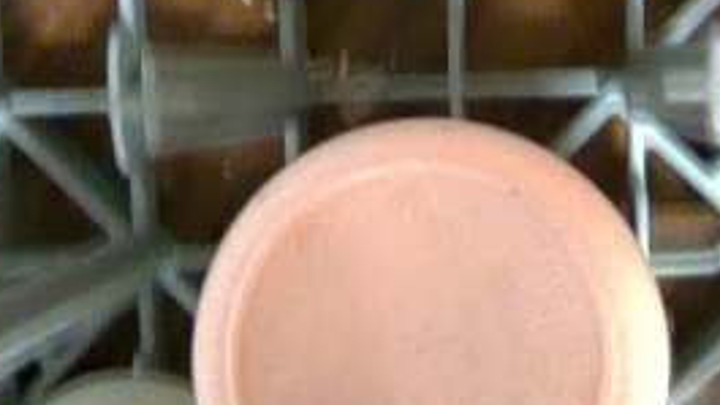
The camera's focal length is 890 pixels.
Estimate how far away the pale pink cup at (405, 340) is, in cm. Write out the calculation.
Physical size ≈ 6.3 cm
Edges: (200, 316), (667, 371)
Size in the image = √((667 − 200)² + (371 − 316)²) = 470 px
Distance = focal length × physical size / size in the image = 890 × 6.3 / 470 = 11.9 cm
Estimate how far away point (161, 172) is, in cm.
21.3
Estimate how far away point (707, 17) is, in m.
0.191
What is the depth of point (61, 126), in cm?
21.4
